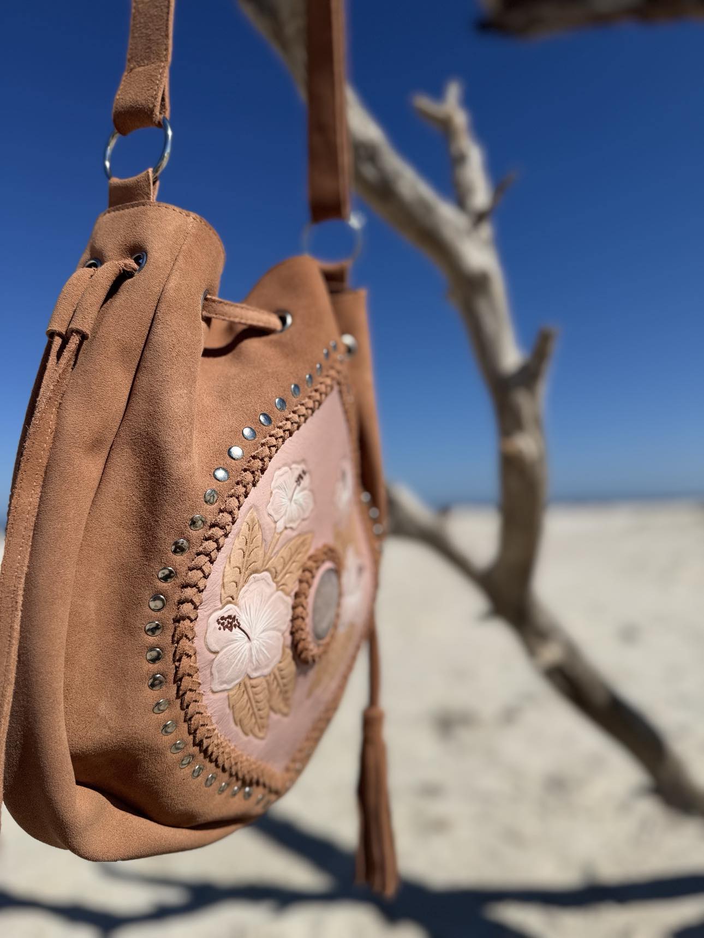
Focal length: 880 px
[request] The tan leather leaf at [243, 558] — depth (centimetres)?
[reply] 42.9 centimetres
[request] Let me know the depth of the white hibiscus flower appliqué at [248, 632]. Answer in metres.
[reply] 0.440 metres
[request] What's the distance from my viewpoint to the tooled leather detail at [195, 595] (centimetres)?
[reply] 40.3 centimetres
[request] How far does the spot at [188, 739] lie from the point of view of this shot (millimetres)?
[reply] 415 millimetres
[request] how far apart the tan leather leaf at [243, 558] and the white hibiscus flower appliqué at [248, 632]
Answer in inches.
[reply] 1.6 inches
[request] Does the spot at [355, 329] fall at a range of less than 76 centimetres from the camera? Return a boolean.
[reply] true
